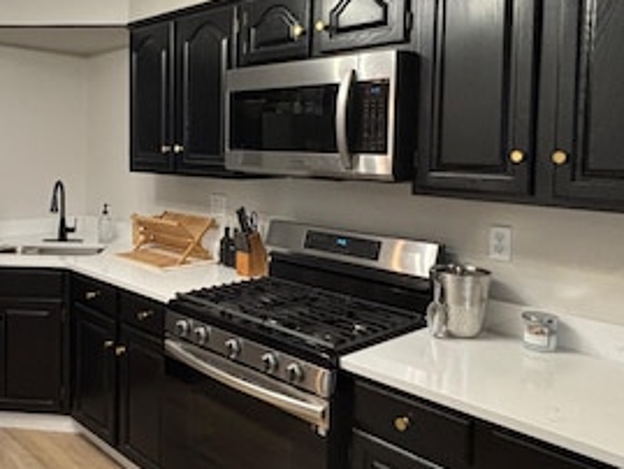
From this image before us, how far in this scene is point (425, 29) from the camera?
6.95 feet

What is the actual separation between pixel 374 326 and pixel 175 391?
845 millimetres

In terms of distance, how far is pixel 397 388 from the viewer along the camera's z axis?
6.22 feet

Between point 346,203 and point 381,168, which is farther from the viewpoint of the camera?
point 346,203

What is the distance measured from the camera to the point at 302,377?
2.02m

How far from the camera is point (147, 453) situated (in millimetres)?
2790

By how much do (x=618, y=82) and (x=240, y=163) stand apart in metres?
1.32

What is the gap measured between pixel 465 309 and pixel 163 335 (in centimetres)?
118

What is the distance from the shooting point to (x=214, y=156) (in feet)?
9.29

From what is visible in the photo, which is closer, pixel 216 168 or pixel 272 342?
pixel 272 342

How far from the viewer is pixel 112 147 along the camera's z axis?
3.90 meters

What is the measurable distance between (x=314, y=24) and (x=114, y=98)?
6.38 ft

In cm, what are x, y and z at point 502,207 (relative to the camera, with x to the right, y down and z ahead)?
(60, -10, 233)

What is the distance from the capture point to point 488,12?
6.54 ft

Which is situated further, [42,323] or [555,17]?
[42,323]

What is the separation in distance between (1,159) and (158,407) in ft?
6.70

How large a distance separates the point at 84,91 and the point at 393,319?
9.18 ft

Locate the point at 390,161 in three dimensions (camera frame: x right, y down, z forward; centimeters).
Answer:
(23, -24, 214)

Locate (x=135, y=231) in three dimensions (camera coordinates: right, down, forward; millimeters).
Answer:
(-1019, -21, 3495)

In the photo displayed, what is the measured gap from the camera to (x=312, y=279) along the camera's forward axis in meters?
2.72

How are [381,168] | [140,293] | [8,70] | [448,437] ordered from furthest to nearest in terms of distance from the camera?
[8,70]
[140,293]
[381,168]
[448,437]

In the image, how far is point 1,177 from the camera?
3.71m

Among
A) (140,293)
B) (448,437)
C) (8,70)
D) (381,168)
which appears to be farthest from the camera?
(8,70)
